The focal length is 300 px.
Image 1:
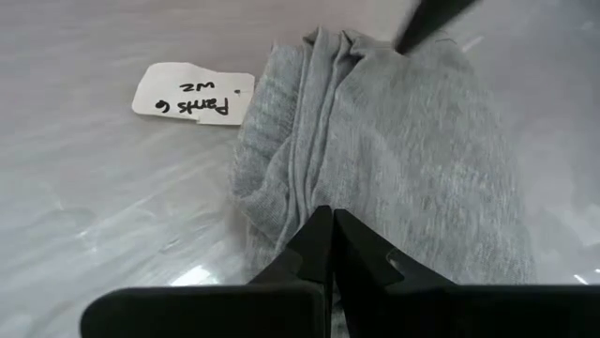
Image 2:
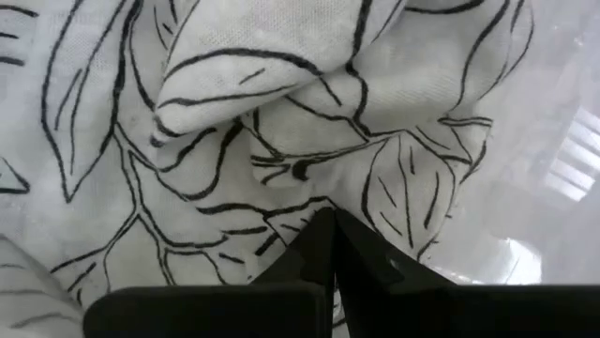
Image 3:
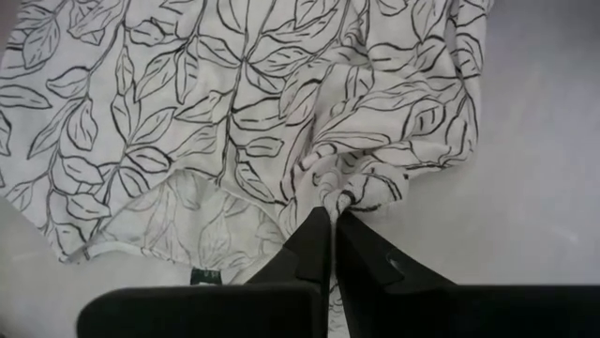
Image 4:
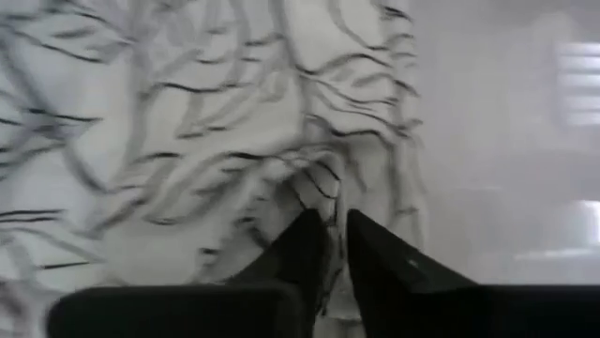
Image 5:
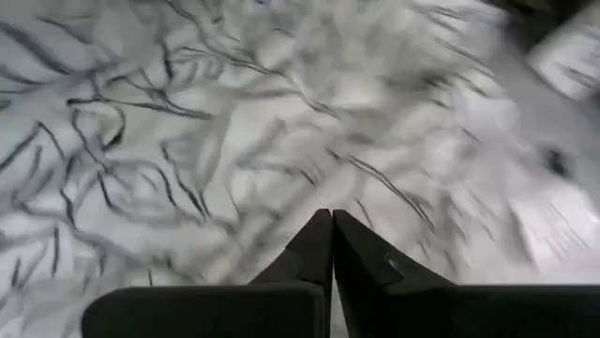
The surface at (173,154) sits 15.3 cm from the camera.
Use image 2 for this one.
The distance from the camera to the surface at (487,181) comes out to 11.7 cm.
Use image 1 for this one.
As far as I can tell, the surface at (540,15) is 25.8 cm from the camera.
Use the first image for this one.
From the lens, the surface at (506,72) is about 20.3 cm away.
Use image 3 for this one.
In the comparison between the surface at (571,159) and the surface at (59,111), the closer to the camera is the surface at (571,159).
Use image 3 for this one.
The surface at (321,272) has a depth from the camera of 6.4 cm.
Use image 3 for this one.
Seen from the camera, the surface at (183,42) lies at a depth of 23.4 cm.
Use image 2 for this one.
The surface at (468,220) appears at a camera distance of 12.0 cm.
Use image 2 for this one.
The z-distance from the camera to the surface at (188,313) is 3.6 cm.
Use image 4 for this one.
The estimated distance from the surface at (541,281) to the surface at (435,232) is 5.3 cm.
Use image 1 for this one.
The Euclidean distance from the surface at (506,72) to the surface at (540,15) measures 11.0 cm.
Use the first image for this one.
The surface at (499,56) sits 21.0 cm from the camera.
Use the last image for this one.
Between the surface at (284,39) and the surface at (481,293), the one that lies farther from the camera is the surface at (284,39).
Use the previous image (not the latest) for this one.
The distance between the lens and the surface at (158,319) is 3.6 cm.
